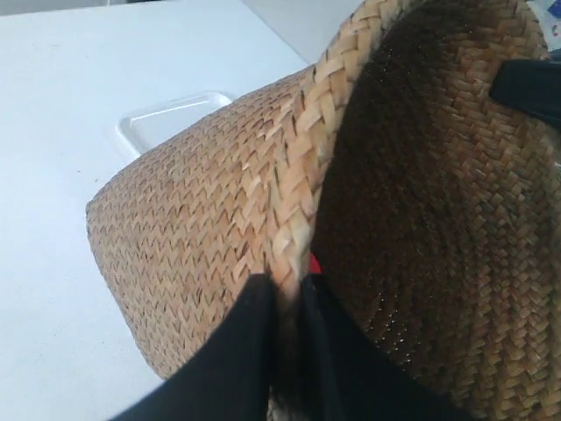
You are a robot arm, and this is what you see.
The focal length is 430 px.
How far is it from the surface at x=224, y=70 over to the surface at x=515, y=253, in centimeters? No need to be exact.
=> roughly 61cm
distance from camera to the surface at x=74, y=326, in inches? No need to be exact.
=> Roughly 16in from the viewpoint.
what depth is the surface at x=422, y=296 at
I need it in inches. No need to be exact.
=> Close to 10in.
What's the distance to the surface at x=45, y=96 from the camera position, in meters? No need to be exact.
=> The depth is 0.55m.
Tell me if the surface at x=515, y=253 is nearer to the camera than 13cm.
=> no
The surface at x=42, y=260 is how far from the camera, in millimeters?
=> About 430mm from the camera.
